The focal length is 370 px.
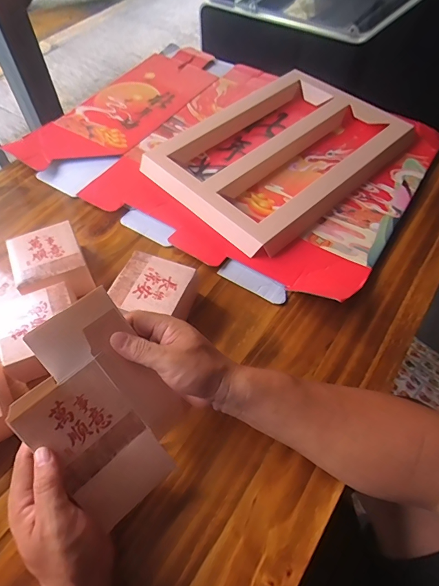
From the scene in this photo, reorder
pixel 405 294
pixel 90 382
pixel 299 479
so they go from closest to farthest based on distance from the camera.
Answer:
pixel 90 382 < pixel 299 479 < pixel 405 294

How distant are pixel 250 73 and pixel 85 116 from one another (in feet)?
1.211

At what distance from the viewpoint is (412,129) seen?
0.658 meters

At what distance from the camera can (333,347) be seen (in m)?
0.456

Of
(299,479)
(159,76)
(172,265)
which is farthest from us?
(159,76)

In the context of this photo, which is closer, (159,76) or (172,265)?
(172,265)

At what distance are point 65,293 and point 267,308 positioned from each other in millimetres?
252

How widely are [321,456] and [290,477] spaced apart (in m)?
0.050

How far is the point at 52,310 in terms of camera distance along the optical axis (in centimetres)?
41.8

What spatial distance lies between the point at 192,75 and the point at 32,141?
1.224ft

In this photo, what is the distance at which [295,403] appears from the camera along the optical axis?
0.335 metres

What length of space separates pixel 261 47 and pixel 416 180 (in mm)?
1160

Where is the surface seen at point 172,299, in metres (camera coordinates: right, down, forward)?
(-0.055, 0.008, 0.426)

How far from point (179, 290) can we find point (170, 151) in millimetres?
302

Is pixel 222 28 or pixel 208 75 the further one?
pixel 222 28

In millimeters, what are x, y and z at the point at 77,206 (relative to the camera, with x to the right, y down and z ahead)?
(-225, -137, 577)

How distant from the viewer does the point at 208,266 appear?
51.2 centimetres

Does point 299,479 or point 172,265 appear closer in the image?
point 299,479

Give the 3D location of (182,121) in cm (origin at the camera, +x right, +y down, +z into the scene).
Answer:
(-7.3, -32.7, 71.3)

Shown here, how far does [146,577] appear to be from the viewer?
1.061 feet

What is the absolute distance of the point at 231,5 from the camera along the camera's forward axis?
1408 millimetres

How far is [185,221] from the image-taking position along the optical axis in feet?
1.831

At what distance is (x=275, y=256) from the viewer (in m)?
0.516
